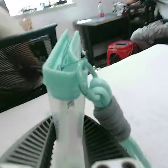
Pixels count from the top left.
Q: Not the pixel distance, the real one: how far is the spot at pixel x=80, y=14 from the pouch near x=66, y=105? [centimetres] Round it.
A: roughly 256cm
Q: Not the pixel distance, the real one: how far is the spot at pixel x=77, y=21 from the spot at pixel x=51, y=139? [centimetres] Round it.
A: roughly 253cm
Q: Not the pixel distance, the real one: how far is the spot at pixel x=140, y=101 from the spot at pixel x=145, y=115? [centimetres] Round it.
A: roughly 5cm
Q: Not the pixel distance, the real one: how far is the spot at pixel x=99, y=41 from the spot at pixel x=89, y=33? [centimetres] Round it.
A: roughly 21cm
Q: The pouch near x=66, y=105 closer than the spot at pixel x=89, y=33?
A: Yes.
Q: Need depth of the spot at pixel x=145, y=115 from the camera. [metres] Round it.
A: Around 0.34m.
